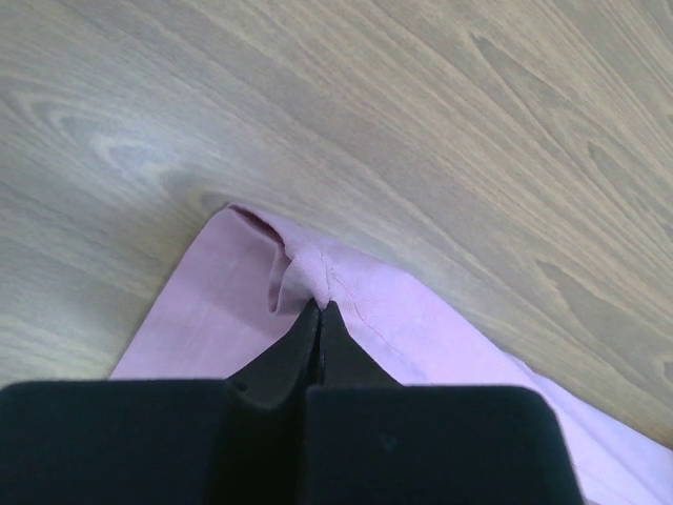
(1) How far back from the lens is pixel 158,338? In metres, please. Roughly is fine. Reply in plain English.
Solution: Seen from the camera, pixel 158,338 lies at a depth of 0.21 m.
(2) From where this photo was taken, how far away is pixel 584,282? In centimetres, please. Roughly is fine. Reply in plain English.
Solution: In this image, the depth of pixel 584,282 is roughly 31 cm.
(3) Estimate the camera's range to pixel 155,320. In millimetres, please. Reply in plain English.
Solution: The range from the camera to pixel 155,320 is 205 mm.
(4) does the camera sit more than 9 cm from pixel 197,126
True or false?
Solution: True
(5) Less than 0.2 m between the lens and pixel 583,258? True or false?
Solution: False
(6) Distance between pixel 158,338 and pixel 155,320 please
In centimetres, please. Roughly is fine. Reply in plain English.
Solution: The distance of pixel 158,338 from pixel 155,320 is about 1 cm.
